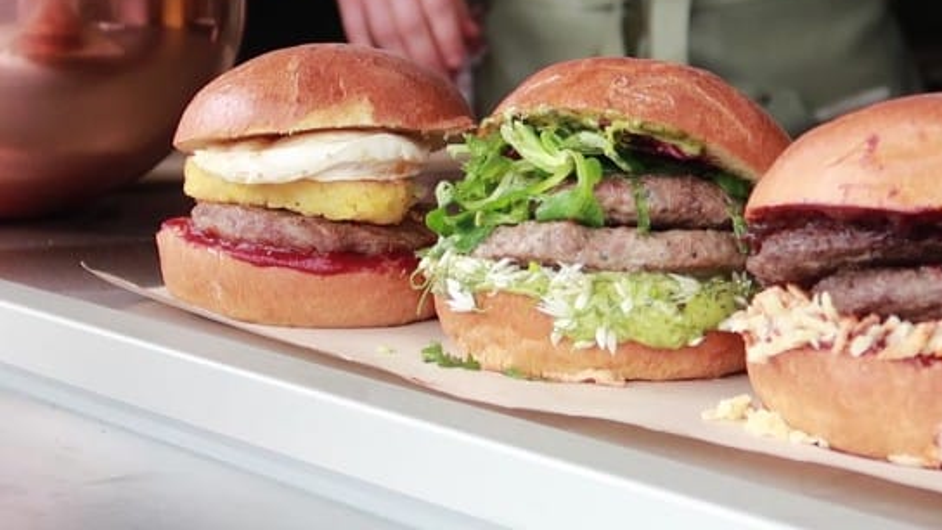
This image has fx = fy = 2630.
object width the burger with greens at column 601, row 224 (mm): 117
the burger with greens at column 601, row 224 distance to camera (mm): 868
